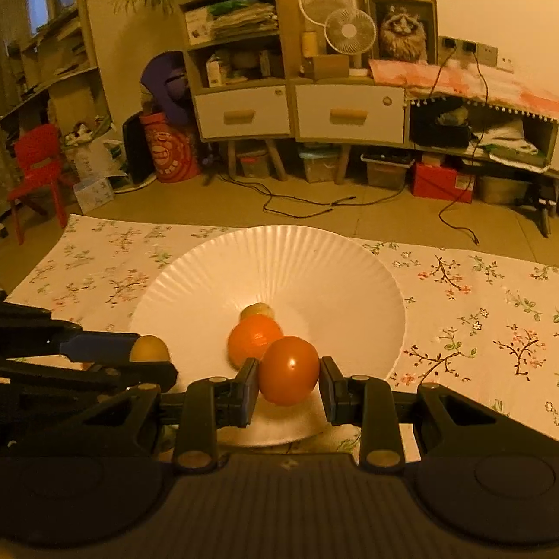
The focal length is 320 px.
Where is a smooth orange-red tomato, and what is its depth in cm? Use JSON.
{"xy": [289, 369], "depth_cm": 13.4}
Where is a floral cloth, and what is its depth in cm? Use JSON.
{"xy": [507, 326], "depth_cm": 23.4}
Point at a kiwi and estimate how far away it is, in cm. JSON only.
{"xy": [150, 347], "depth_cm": 17.2}
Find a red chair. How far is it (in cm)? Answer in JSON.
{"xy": [38, 169], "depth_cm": 118.3}
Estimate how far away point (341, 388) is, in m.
0.10
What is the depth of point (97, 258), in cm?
38.3
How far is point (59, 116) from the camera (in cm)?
120.1
